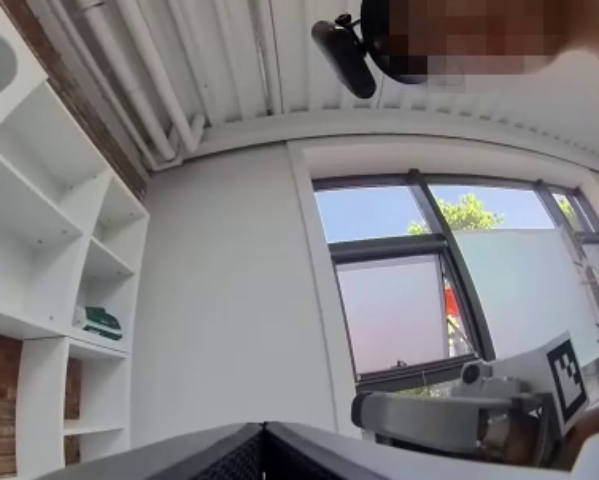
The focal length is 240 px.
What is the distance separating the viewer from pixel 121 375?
611 mm

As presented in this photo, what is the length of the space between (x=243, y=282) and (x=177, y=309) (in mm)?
397

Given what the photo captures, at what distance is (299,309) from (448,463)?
114.2 centimetres

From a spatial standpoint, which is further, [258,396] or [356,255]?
[356,255]

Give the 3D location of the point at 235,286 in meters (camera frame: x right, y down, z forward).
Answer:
(-0.336, 0.243, 1.223)

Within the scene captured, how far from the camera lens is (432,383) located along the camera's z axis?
1.14m

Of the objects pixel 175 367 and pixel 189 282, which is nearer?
pixel 175 367

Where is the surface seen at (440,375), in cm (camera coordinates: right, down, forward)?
(85.3, 73.5, 116.6)

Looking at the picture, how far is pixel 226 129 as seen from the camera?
1.91 metres

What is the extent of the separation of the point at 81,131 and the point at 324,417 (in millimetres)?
1495

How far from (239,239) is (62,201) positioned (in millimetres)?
928

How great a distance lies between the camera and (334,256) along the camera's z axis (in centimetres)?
165.3

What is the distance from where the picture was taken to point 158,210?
1.60 meters

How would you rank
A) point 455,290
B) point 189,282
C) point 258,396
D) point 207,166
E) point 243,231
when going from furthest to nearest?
point 207,166
point 455,290
point 243,231
point 189,282
point 258,396

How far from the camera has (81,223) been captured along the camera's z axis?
63.9 centimetres

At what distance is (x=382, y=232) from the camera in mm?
1921

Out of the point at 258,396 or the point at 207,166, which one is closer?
the point at 258,396

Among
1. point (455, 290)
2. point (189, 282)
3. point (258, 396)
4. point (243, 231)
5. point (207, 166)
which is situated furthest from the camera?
point (207, 166)

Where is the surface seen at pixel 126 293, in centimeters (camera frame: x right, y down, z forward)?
(-69.8, 18.8, 80.1)

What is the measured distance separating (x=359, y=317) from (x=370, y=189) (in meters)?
1.18

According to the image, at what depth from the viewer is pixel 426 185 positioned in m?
2.14

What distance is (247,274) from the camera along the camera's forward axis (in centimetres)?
126.9

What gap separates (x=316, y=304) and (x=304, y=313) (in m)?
0.08
